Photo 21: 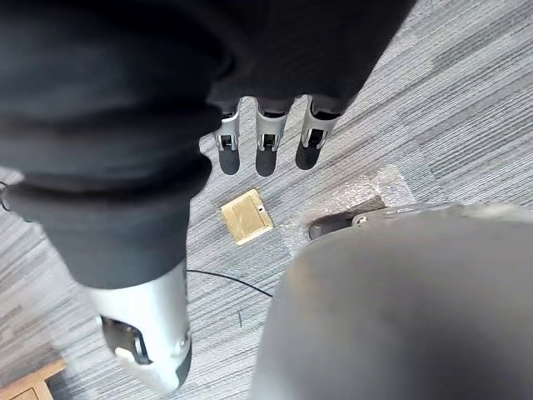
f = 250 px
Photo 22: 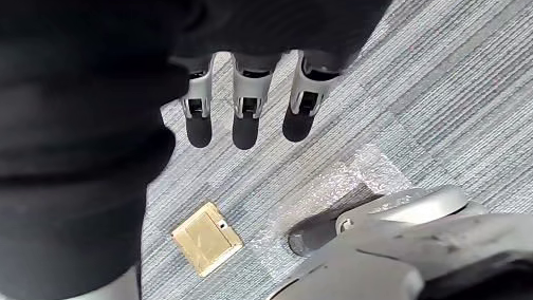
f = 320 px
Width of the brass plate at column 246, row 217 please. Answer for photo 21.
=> 4.2 inches
